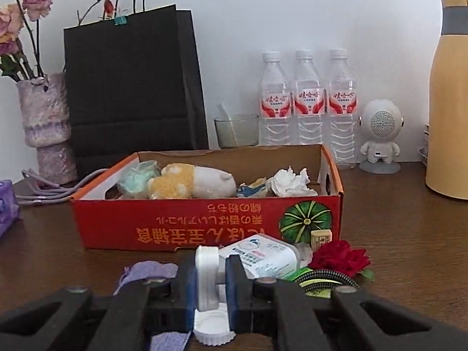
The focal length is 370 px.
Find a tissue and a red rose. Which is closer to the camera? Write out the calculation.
Tissue: pixel (286, 185), depth ≈ 54.2 cm
Red rose: pixel (336, 256), depth ≈ 32.7 cm
Comparison: 32.7 < 54.2
Closer: red rose
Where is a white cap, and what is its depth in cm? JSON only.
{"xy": [213, 327], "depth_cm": 27.9}
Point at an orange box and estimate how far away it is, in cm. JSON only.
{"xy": [109, 222], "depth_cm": 43.4}
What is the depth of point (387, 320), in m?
0.075
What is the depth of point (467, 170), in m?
0.447
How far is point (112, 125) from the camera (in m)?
0.674
